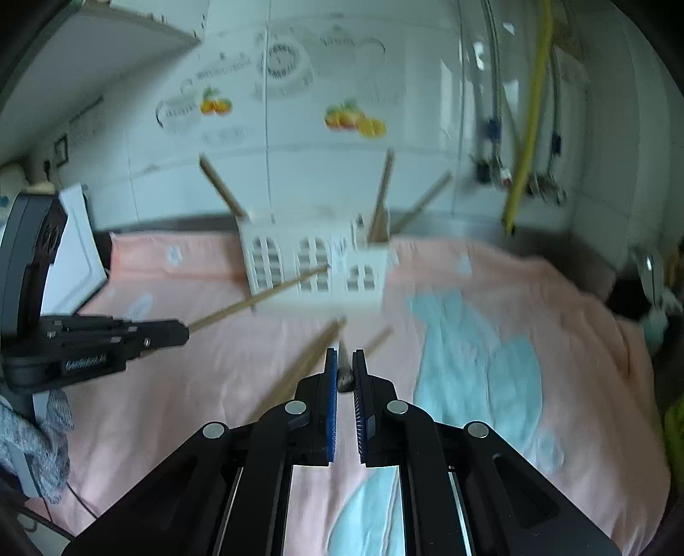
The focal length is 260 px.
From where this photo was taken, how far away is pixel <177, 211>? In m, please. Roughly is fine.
0.44
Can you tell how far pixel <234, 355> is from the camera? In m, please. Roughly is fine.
0.30
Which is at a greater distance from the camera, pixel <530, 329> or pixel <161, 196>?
pixel <161, 196>
